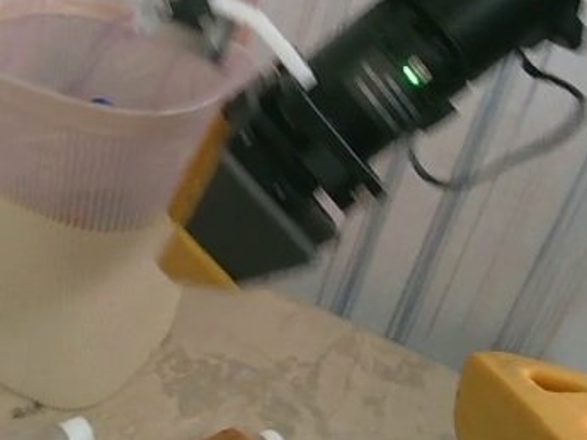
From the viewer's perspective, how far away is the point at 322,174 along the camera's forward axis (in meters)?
0.263

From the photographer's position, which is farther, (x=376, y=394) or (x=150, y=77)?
(x=376, y=394)

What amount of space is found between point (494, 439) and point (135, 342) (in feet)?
1.761

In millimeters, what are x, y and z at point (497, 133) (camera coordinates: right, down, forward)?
(217, -94, 735)

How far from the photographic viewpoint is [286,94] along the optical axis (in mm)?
256

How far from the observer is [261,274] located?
274 millimetres

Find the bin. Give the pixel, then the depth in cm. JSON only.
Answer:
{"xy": [67, 233], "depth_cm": 46.8}

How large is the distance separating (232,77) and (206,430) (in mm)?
318

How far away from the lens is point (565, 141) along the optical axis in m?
0.718

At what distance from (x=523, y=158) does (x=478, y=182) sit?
0.173 ft

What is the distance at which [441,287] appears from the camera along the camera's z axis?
2.712 ft

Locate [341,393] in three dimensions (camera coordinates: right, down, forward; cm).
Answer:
(4.5, 17.3, 70.1)

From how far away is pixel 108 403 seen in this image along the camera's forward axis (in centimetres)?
60.1

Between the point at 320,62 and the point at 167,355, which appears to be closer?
the point at 320,62

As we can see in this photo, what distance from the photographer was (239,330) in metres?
0.737

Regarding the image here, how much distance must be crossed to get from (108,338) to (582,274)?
513mm

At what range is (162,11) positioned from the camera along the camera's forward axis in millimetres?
260

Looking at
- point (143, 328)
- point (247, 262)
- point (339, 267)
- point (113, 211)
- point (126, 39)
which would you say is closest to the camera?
point (247, 262)
